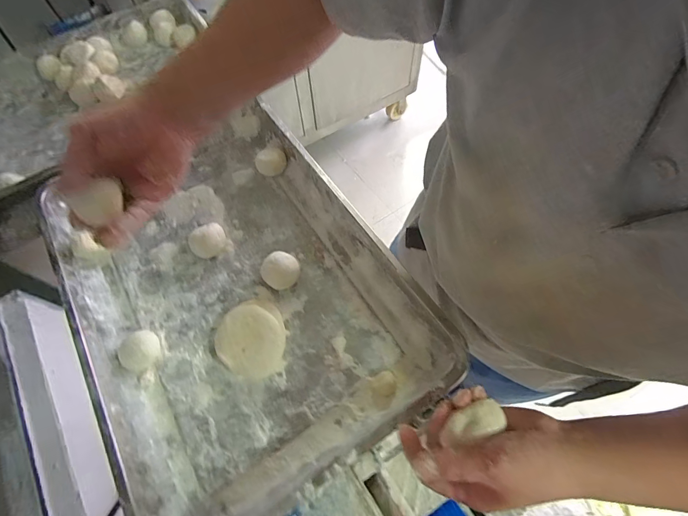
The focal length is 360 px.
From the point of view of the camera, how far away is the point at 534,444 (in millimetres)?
280

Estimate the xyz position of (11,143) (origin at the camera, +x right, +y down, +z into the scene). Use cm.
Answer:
(-61.9, -21.3, 66.6)

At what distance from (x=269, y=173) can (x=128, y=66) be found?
461 millimetres

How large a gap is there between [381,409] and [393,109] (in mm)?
1647

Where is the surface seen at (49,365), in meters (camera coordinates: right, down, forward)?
(-0.822, 0.299, 0.998)

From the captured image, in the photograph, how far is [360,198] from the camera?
166.0cm

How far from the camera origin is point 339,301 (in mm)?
491

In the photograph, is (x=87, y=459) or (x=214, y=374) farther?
(x=87, y=459)

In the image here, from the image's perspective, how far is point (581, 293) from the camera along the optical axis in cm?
25.5

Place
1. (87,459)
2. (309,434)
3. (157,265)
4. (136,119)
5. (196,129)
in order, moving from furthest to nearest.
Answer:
(87,459)
(157,265)
(309,434)
(196,129)
(136,119)

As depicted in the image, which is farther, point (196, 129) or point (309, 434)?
point (309, 434)

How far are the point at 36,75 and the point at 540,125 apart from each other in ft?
3.21

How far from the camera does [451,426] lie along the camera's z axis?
30.6 centimetres

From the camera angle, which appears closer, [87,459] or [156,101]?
[156,101]

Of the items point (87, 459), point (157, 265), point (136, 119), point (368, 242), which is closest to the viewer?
point (136, 119)

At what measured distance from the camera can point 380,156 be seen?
1.76 metres

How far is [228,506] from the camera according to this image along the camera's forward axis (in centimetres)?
39.4

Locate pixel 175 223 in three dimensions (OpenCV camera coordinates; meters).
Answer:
(-0.268, -0.055, 0.568)

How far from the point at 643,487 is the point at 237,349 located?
0.41 m

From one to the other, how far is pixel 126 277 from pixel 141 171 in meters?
0.25

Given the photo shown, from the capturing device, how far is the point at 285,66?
374 millimetres

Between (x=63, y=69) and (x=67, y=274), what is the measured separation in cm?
49.8

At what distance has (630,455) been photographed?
10.68 inches
